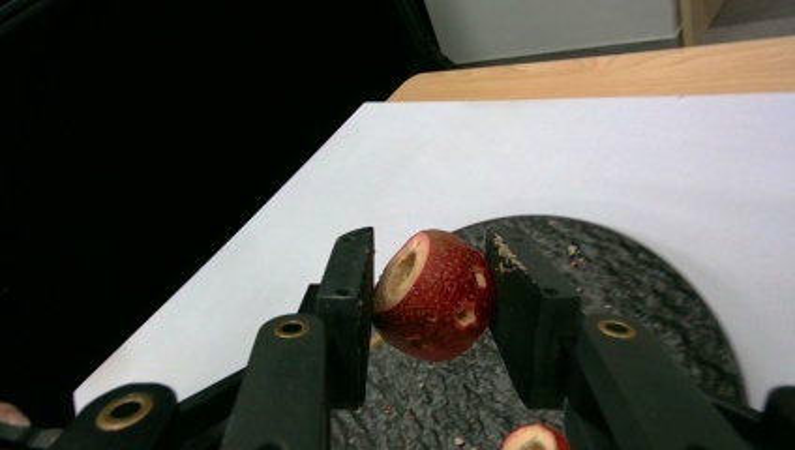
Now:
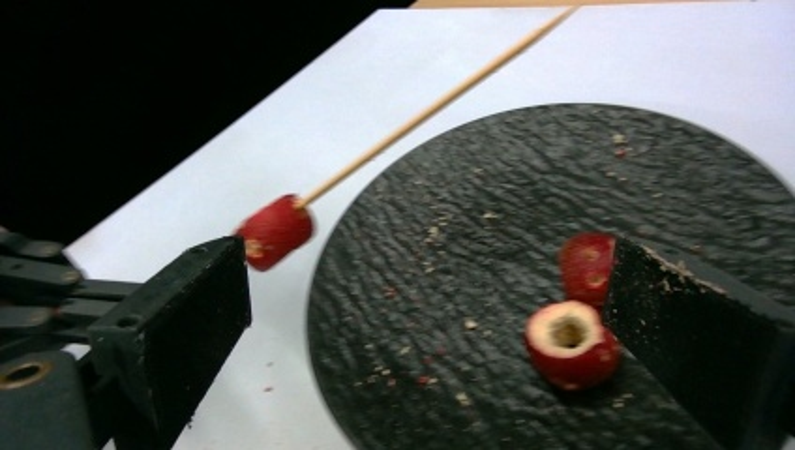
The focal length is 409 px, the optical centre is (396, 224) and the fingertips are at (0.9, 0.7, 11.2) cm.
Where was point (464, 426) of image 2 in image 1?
out of view
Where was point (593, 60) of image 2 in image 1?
[552, 158]
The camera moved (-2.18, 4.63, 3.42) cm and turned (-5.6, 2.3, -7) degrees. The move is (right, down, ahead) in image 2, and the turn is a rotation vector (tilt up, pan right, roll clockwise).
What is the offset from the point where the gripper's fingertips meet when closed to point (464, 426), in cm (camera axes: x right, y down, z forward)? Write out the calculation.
Match in image 1: out of view, so can't triangulate
Depth ≈ 14.9 cm
Right of the camera = (x − centre x) × depth / focal length = (464 − 396) × 14.9 / 409 = 2.5 cm
Down from the camera = (y − centre y) × depth / focal length = (426 − 224) × 14.9 / 409 = 7.4 cm
From the fingertips = (right, down, depth) − fingertips = (2.5, 7.4, 14.9) − (0.9, 0.7, 11.2) = (1.6, 6.7, 3.7) cm
Would closing now pinch that exact spot? no
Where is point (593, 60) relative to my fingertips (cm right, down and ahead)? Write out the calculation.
Match in image 1: (552, 158)
Lens distortion: small
Corrected for the turn = (552, 158) rotated by (5.6, -2.3, 7) degrees = (545, 136)
Parallax in y = 136 − 60 = 76 px
Pixels from centre = 136 − 224 = -88 px
Depth = (focal length × move down − pixels from centre × move ahead) / parallax = (409 × 4.63 − (-88) × 3.42) / 76 = (1893.67 − (-300.96)) / 76 = 2194.63 / 76 = 28.9 cm
Right of the camera = (x − centre x) × depth / focal length = (593 − 396) × 28.9 / 409 = 13.9 cm
Down from the camera = (y − centre y) × depth / focal length = (60 − 224) × 28.9 / 409 = -11.6 cm
From the fingertips = (right, down, depth) − fingertips = (13.9, -11.6, 28.9) − (0.9, 0.7, 11.2) = (13.0, -12.3, 17.7) cm
Would closing now pinch that exact spot? no
